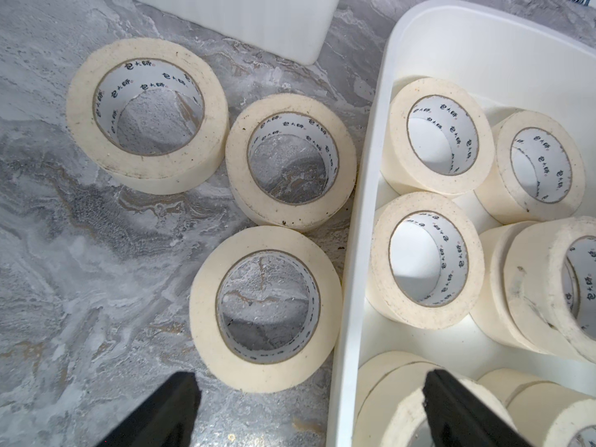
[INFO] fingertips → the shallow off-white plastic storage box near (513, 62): 34.5 centimeters
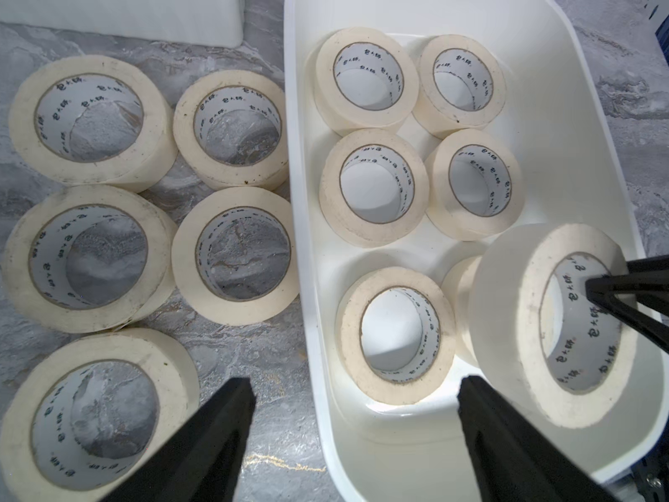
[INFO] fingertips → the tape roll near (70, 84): 34.4 centimeters
